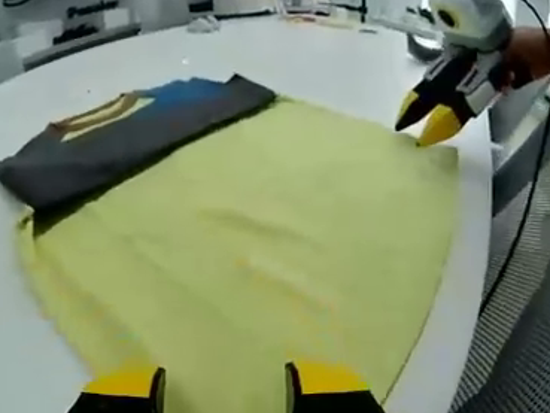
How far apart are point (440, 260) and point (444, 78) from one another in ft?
0.664

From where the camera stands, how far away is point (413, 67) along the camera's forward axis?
710 millimetres

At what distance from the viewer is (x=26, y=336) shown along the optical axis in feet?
0.412

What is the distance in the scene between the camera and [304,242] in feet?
0.659

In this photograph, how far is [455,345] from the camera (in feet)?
0.489

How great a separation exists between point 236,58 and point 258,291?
0.563 metres

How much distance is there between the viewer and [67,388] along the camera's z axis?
11.0 cm

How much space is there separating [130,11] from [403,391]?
2.621 meters

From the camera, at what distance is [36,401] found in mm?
99

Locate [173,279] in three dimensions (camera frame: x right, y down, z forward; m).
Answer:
(-0.057, 0.041, 0.169)

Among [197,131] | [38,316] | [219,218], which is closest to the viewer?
[38,316]

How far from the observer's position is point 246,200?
229mm

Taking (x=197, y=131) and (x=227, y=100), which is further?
(x=227, y=100)

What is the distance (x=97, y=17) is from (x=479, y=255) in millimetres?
2663

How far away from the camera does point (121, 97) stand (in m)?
0.401

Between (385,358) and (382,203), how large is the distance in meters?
0.128

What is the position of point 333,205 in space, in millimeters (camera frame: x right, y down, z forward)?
(43, -1, 233)

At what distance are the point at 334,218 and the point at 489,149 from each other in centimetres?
31.0

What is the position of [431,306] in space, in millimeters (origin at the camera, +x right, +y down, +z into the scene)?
(98, 58, 170)

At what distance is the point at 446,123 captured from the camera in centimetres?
25.9

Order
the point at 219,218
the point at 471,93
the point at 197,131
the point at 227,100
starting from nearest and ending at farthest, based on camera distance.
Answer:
the point at 219,218 → the point at 471,93 → the point at 197,131 → the point at 227,100

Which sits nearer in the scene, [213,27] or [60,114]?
[60,114]

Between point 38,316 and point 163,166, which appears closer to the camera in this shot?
point 38,316
